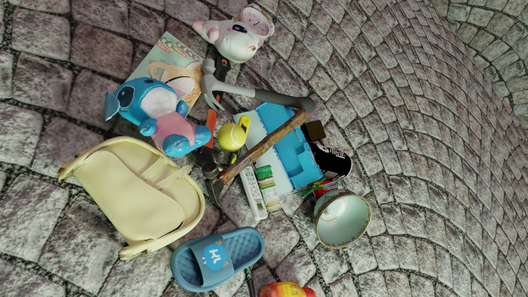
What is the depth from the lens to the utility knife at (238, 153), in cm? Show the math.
Edge pixels: (246, 116), (231, 184)
Real size parallel to the image plane: about 16.9 cm
Size in pixels = sqrt((246 - 231)^2 + (184 - 116)^2) = 70 px
Focal length: about 380 px
Depth = focal length * real size / size in pixels = 380 * 16.9 / 70 = 91.7 cm
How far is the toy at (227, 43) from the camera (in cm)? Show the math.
Edge pixels: (195, 21), (242, 62)
Real size parallel to the image plane: about 16.5 cm
Size in pixels = sqrt((242 - 195)^2 + (62 - 21)^2) = 62 px
Depth = focal length * real size / size in pixels = 380 * 16.5 / 62 = 101.1 cm
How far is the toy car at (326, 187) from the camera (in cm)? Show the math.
Edge pixels: (313, 193), (339, 180)
Real size parallel to the image plane: about 8.1 cm
Size in pixels = sqrt((339 - 313)^2 + (193 - 180)^2) = 29 px
Depth = focal length * real size / size in pixels = 380 * 8.1 / 29 = 106.1 cm
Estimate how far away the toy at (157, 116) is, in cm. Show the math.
Edge pixels: (105, 95), (210, 137)
Real size parallel to the image plane: about 21.9 cm
Size in pixels = sqrt((210 - 105)^2 + (137 - 95)^2) = 113 px
Depth = focal length * real size / size in pixels = 380 * 21.9 / 113 = 73.6 cm
